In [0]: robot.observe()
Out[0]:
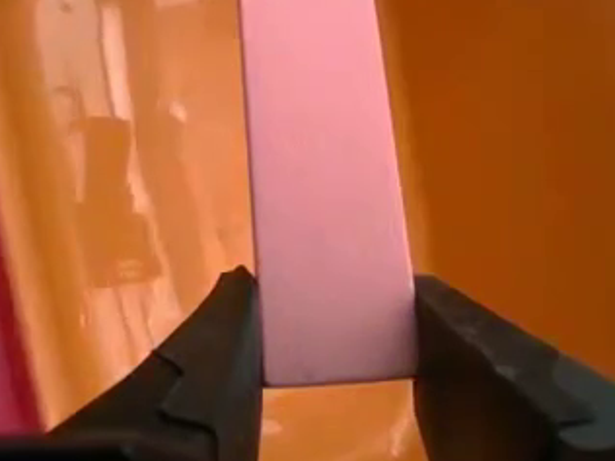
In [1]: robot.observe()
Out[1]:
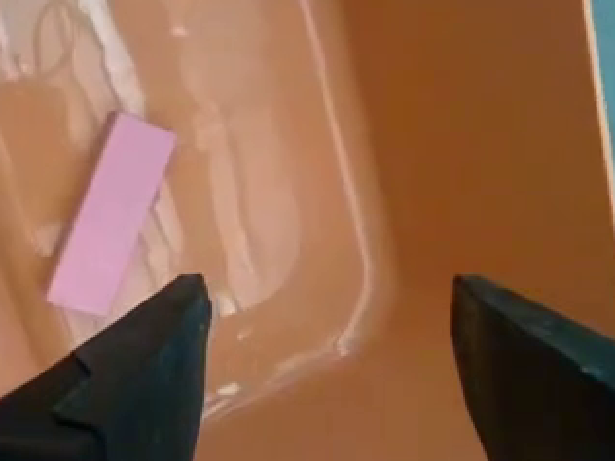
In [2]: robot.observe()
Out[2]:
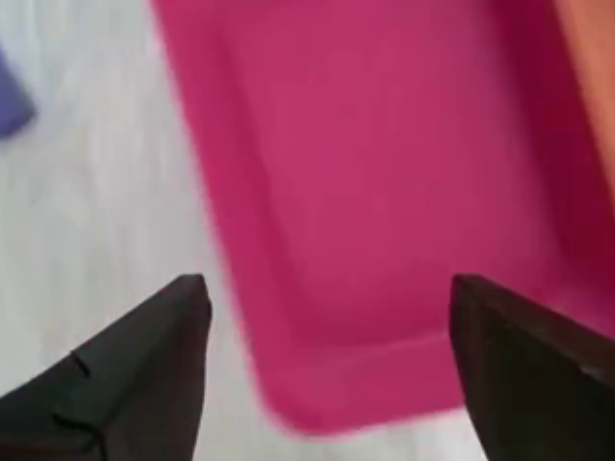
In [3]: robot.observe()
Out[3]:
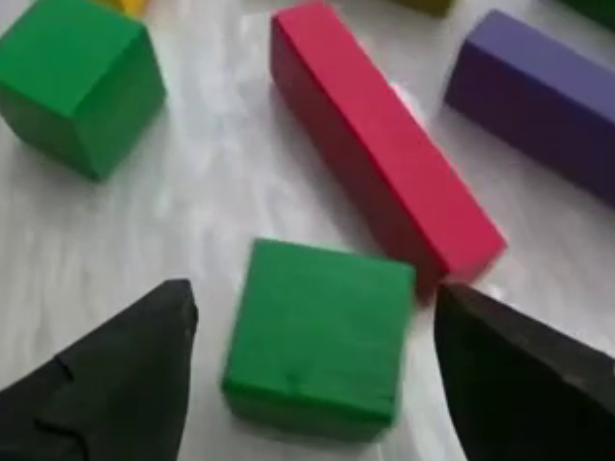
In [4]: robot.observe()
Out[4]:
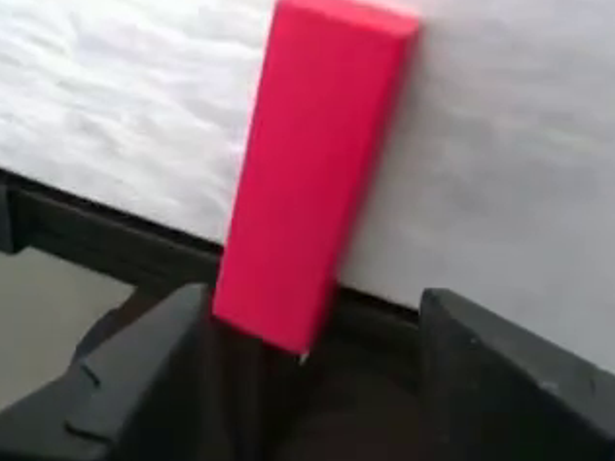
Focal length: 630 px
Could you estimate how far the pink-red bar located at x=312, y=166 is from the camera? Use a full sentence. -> The camera is separated from the pink-red bar located at x=312, y=166 by 125 millimeters.
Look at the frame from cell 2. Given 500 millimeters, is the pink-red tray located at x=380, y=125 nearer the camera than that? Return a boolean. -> True
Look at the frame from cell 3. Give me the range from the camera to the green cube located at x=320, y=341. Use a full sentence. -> From where the picture was taken, the green cube located at x=320, y=341 is about 118 millimeters away.
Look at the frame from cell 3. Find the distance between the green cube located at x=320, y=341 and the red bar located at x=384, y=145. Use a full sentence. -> The estimated distance from the red bar located at x=384, y=145 to the green cube located at x=320, y=341 is 47 millimeters.
